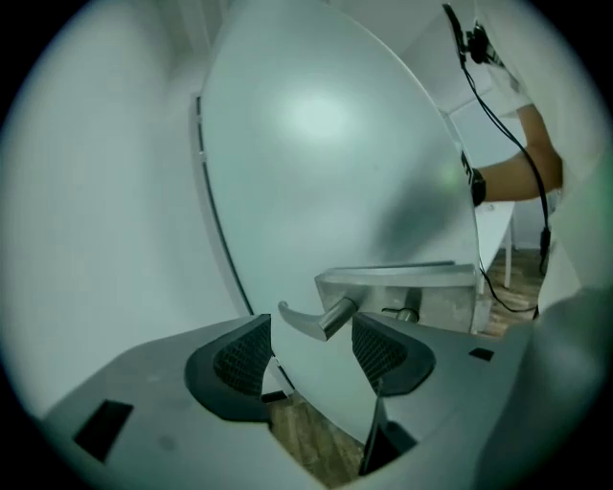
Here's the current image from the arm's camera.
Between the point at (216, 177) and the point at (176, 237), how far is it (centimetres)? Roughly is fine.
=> Around 40 cm
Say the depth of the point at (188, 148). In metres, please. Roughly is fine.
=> Around 0.63 m
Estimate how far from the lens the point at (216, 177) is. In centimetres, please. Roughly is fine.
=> Around 71 cm
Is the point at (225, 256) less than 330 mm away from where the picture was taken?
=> Nope
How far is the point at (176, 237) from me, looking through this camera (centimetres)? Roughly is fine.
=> Around 62 cm
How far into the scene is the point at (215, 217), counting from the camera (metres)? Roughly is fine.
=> Around 0.72 m
